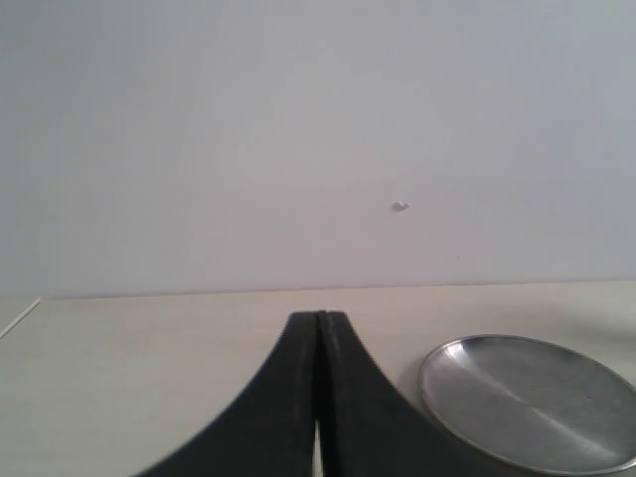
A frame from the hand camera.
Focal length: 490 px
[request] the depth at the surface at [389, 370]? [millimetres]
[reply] Roughly 523 mm.
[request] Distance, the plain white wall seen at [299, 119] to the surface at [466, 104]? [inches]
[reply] Roughly 8.6 in.
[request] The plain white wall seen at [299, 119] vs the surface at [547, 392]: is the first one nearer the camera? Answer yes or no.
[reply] No.
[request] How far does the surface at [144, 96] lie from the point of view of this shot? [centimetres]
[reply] Roughly 61.1 cm.
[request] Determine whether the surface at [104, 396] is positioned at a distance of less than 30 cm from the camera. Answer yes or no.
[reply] No.
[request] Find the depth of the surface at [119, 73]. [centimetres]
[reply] Roughly 60.0 cm.
